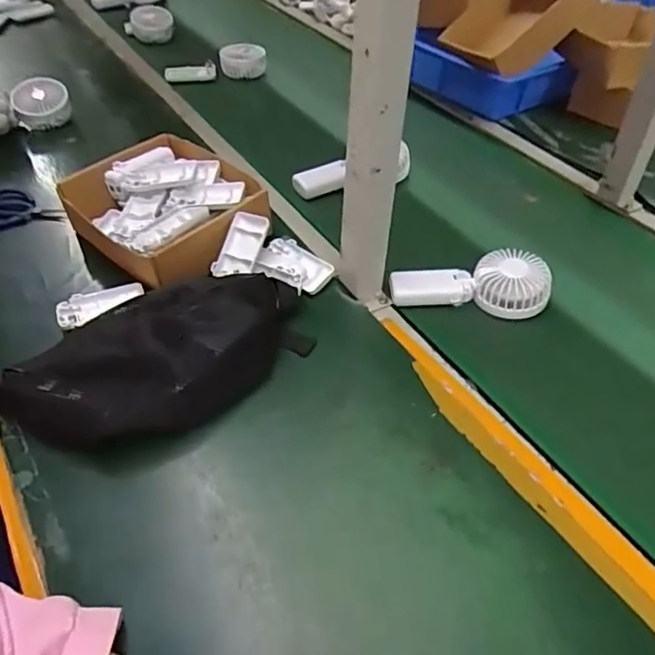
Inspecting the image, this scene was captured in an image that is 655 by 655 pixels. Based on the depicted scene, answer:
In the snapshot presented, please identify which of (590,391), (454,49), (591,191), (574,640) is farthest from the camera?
(454,49)

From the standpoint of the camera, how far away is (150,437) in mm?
536

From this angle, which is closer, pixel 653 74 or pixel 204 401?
pixel 204 401

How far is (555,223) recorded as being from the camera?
854 millimetres

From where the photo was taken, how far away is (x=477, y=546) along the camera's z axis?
47.9cm

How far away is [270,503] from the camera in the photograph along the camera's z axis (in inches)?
19.96

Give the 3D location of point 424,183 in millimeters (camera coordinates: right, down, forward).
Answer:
(150, -221, 903)

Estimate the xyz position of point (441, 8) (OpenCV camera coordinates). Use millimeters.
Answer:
(207, -579, 1063)

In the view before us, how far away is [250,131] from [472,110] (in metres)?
0.400

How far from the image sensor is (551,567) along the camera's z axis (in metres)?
0.469

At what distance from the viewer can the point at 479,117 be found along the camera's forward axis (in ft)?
3.378

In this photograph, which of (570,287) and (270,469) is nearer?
(270,469)

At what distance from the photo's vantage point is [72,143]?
93.2cm

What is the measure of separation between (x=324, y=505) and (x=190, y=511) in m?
0.115

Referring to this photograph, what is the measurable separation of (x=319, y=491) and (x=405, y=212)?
1.593 feet

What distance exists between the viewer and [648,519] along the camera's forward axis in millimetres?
568

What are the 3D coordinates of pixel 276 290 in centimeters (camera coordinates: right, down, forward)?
(-5.8, -4.1, 66.1)

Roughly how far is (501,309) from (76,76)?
0.901 m

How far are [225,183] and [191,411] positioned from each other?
32.6 cm

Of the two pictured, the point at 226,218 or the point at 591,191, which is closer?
the point at 226,218

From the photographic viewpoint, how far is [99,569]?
0.472 m

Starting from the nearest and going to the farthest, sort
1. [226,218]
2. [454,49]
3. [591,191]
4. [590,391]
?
[590,391]
[226,218]
[591,191]
[454,49]

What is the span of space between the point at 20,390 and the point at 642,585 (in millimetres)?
555
